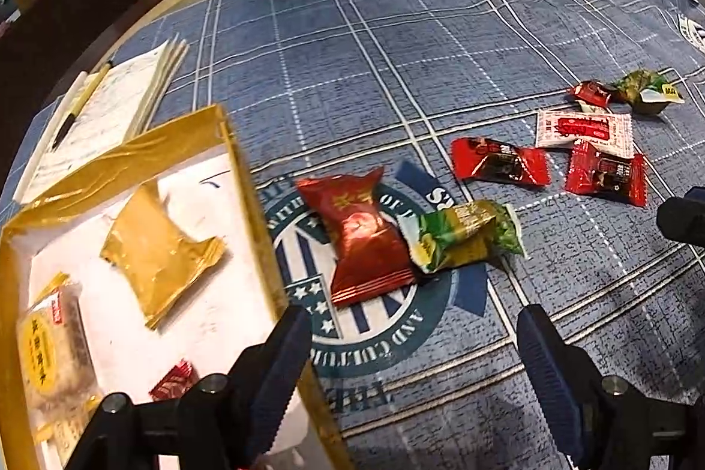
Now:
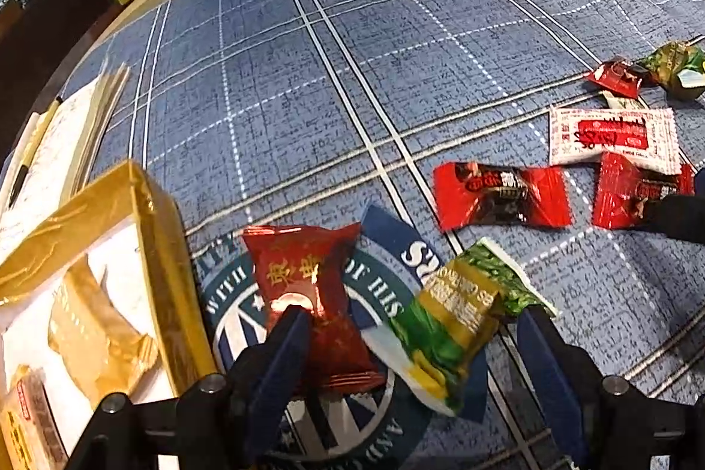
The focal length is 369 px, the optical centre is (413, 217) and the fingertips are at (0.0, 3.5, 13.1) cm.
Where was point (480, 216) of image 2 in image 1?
[485, 173]
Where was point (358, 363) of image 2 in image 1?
[390, 268]
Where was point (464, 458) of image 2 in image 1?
[469, 344]
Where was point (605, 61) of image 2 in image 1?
[584, 81]
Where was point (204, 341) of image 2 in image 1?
[268, 243]
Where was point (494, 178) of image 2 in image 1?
[495, 147]
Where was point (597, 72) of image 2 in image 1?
[577, 88]
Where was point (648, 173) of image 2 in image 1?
[608, 155]
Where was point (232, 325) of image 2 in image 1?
[289, 238]
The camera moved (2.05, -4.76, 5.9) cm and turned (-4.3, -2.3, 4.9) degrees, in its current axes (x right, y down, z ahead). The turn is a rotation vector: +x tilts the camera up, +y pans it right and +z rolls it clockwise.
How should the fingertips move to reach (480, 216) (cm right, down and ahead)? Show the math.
In image 1: (485, 173)
Lens distortion: small
Corrected for the turn = (485, 173) rotated by (4.3, 2.3, -4.9) degrees = (496, 137)
Disparity in y = 137 − 216 = -79 px
Pixels from centre = 137 − 217 = -80 px
Depth = (focal length × move down − pixels from centre × move ahead) ÷ disparity = (369 × (-4.76) − (-80) × 5.9) ÷ (-79) = (-1756.44 − (-472)) ÷ (-79) = -1284.44 ÷ (-79) = 16.3 cm
Right of the camera = (x − centre x) × depth ÷ focal length = (480 − 413) × 16.3 ÷ 369 = 3.0 cm
Down from the camera = (y − centre y) × depth ÷ focal length = (216 − 217) × 16.3 ÷ 369 = 0.0 cm
From the fingertips = (right, down, depth) − fingertips = (3.0, 0.0, 16.3) − (0.0, 3.5, 13.1) = (3.0, -3.5, 3.2) cm
Is that point where the fingertips would close? no
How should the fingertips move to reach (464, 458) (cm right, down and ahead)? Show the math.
In image 1: (469, 344)
Lens distortion: too large to triangulate
Estimated depth ≈ 12.3 cm
Right of the camera ≈ 2.0 cm
Down from the camera ≈ 9.6 cm
From the fingertips = (right, down, depth) − fingertips = (2.0, 9.6, 12.3) − (0.0, 3.5, 13.1) = (2.0, 6.1, -0.8) cm
Is that point where the fingertips would close? no
